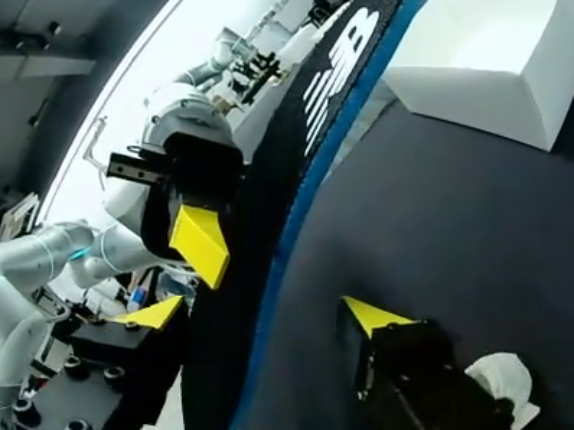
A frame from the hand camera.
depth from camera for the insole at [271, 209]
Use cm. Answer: 9.9 cm
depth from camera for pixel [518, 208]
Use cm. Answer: 31.4 cm
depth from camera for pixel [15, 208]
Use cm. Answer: 316.2 cm
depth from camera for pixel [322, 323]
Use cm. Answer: 49.6 cm
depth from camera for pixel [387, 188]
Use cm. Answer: 56.3 cm
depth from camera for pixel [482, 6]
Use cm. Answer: 40.2 cm
